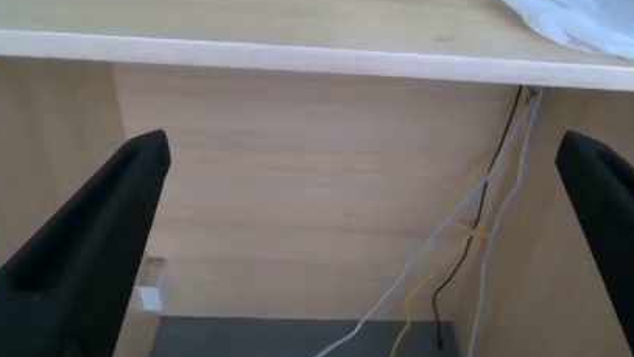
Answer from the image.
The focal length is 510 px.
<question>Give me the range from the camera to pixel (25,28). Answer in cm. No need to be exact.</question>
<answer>Around 35cm.</answer>
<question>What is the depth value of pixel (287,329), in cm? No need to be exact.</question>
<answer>119cm from the camera.</answer>
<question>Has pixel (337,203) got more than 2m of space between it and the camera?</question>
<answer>nope</answer>
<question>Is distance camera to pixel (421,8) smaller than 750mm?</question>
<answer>yep</answer>
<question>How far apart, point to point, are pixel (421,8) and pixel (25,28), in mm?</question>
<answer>Best guess: 303mm.</answer>
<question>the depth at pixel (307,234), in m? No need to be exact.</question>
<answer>Roughly 1.08m.</answer>
